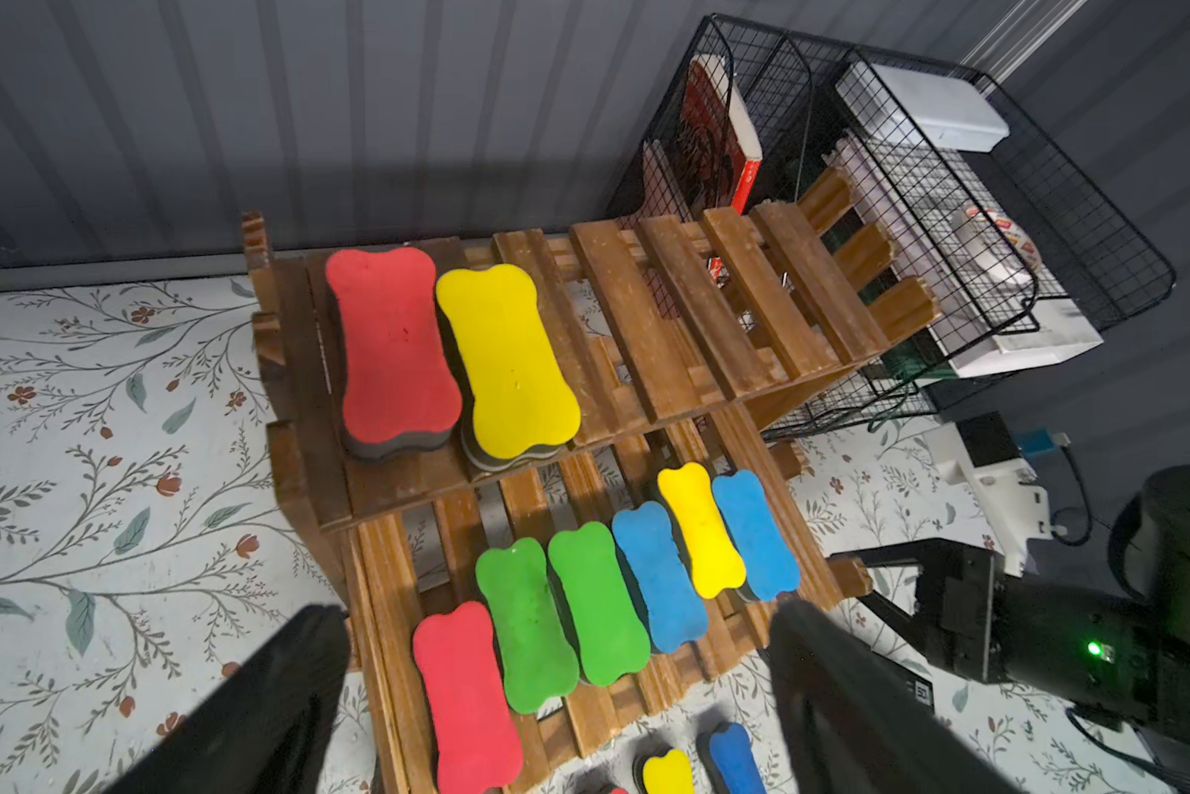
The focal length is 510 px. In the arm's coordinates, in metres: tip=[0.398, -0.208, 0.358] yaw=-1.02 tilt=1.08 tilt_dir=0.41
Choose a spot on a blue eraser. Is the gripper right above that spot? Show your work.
Blue eraser: pixel (639, 526)
Spot straight below the gripper: (456, 676)
Offset right in the image ≈ 0.097 m
Offset up in the image ≈ 0.067 m
Image right, in the arm's axes = (cos(yaw), sin(yaw)) = (cos(-1.02), sin(-1.02)) = (0.523, -0.852)
Image up, in the arm's axes = (-sin(yaw), cos(yaw)) = (0.852, 0.523)
Move = offset right × image right + offset up × image up = 0.097 × (0.523, -0.852) + 0.067 × (0.852, 0.523) = (0.108, -0.048) m
Target = tip + move = (0.398, -0.208) + (0.108, -0.048) = (0.506, -0.256) m
Distance to move = √(0.108² + (-0.048)²) = 0.118 m
Lined up (within 0.02 m)? 0.118 ≥ 0.02, so no
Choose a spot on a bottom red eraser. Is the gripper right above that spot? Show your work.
Bottom red eraser: pixel (482, 758)
Spot straight below the gripper: (456, 676)
Offset right in the image ≈ 0.015 m
Offset up in the image ≈ -0.028 m
Image right, in the arm's axes = (cos(yaw), sin(yaw)) = (cos(-1.02), sin(-1.02)) = (0.523, -0.852)
Image up, in the arm's axes = (-sin(yaw), cos(yaw)) = (0.852, 0.523)
Move = offset right × image right + offset up × image up = 0.015 × (0.523, -0.852) + (-0.028) × (0.852, 0.523) = (-0.016, -0.027) m
Target = tip + move = (0.398, -0.208) + (-0.016, -0.027) = (0.382, -0.235) m
Distance to move = √((-0.016)² + (-0.027)²) = 0.031 m
Lined up (within 0.02 m)? 0.031 ≥ 0.02, so no
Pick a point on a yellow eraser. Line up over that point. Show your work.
Yellow eraser: pixel (684, 485)
Spot straight below the gripper: (456, 676)
Offset right in the image ≈ 0.128 m
Offset up in the image ≈ 0.092 m
Image right, in the arm's axes = (cos(yaw), sin(yaw)) = (cos(-1.02), sin(-1.02)) = (0.523, -0.852)
Image up, in the arm's axes = (-sin(yaw), cos(yaw)) = (0.852, 0.523)
Move = offset right × image right + offset up × image up = 0.128 × (0.523, -0.852) + 0.092 × (0.852, 0.523) = (0.145, -0.061) m
Target = tip + move = (0.398, -0.208) + (0.145, -0.061) = (0.543, -0.269) m
Distance to move = √(0.145² + (-0.061)²) = 0.157 m
Lined up before the move (within 0.02 m)? 0.157 ≥ 0.02, so no
